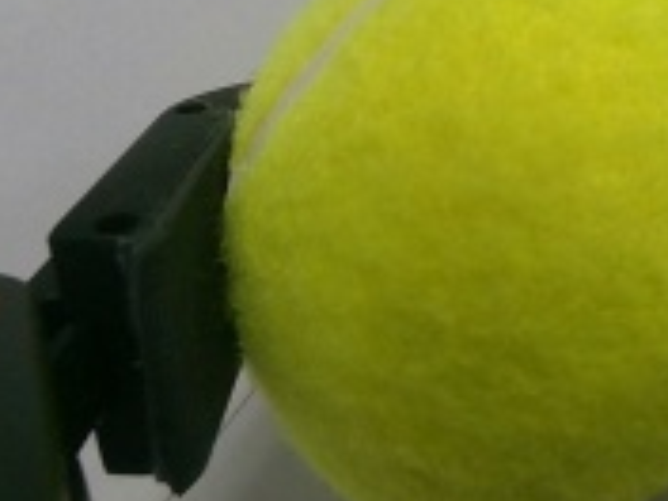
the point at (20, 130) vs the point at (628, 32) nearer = point at (628, 32)
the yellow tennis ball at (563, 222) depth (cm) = 6.8
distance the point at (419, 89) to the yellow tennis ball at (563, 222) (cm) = 1.8
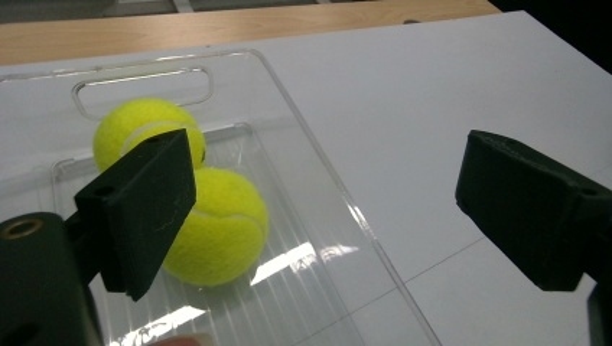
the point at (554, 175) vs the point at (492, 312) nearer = point at (554, 175)
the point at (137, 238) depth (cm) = 7.0
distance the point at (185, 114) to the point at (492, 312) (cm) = 25.7
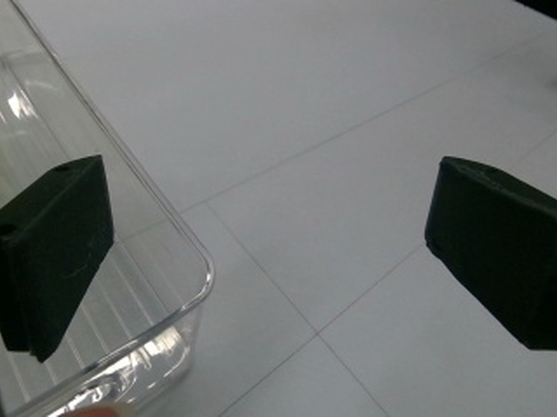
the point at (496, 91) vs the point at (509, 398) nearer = point at (509, 398)
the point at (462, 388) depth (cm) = 17.7
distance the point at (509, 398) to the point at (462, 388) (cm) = 2.2
